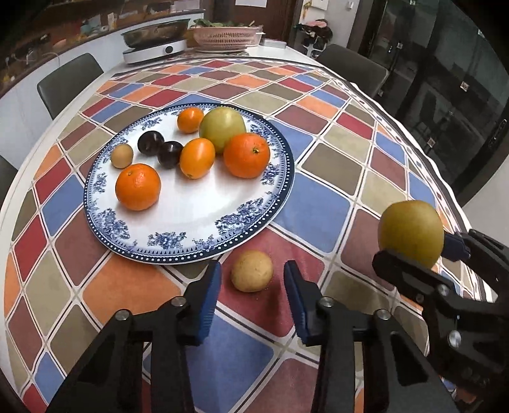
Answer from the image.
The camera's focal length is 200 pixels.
- Work out how far the small tan round fruit located at (253,270) is from the camera's viewpoint.
- That's 11.4 centimetres.
- Need to know the nearer one: the green fruit located at (410,228) or the plate located at (202,218).
- Looks like the green fruit.
- How about the small tan round fruit located at (253,270), does it exceed 5.7 centimetres across?
- No
- The orange located at (138,184) — depth?
- Roughly 12.9 centimetres from the viewpoint.
